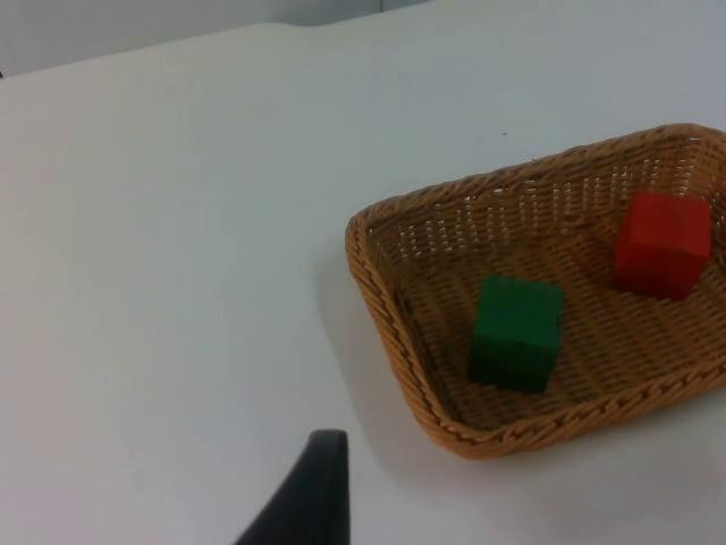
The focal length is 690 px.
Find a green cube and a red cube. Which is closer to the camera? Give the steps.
Green cube: at (515, 349), depth: about 40.1 cm
Red cube: at (664, 239), depth: about 44.6 cm
Compare the depths: 40.1 < 44.6
Answer: green cube
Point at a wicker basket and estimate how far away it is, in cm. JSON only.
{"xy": [538, 220], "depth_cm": 50.7}
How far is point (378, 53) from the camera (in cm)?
69.9
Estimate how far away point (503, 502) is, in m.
0.399
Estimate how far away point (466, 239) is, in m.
0.495
